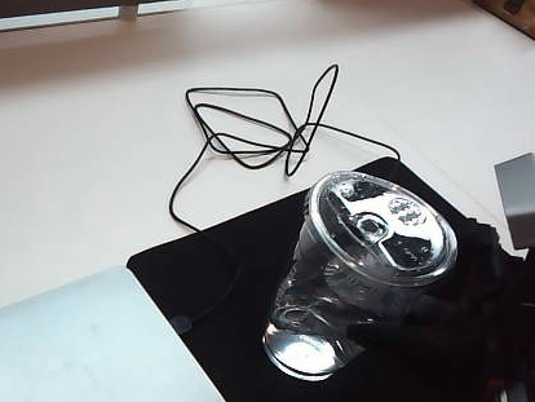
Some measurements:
Q: If the cup were shoved to the right across the picture, would it head toward the edge or the middle?
A: The edge
Q: Which side edge of the image is the cup not close to, left or right?
A: Left
